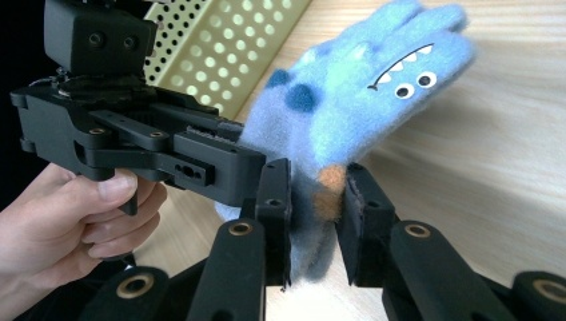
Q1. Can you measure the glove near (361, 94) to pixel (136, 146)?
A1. about 10.2 cm

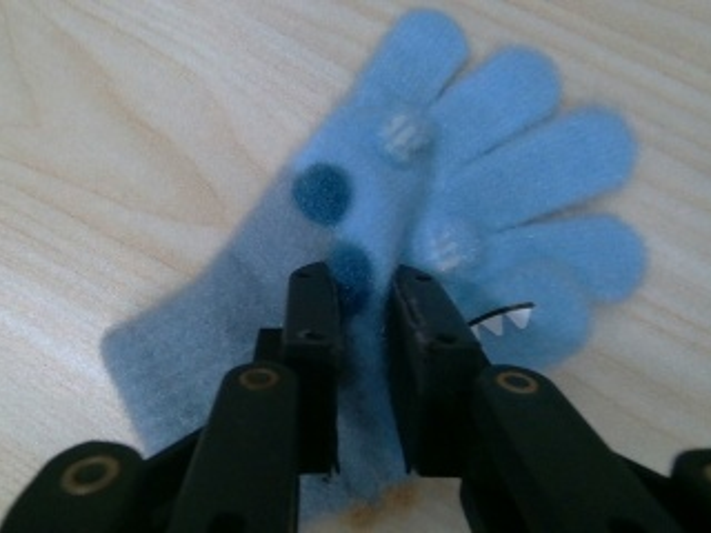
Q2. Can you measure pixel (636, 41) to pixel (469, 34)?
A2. about 3.9 cm

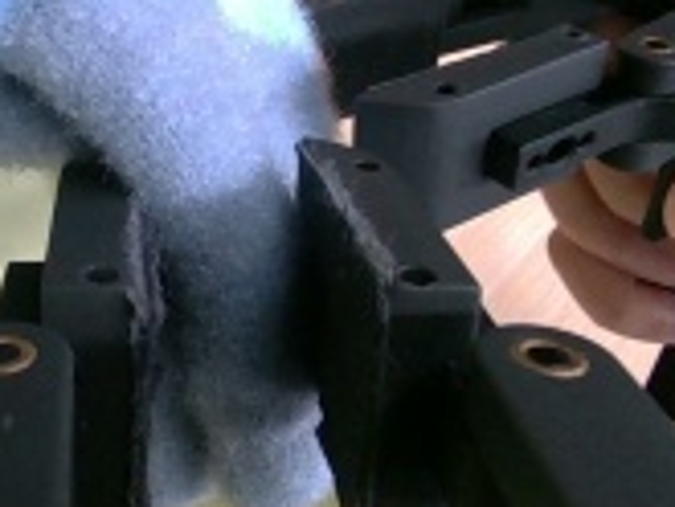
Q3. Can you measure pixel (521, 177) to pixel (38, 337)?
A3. about 9.1 cm

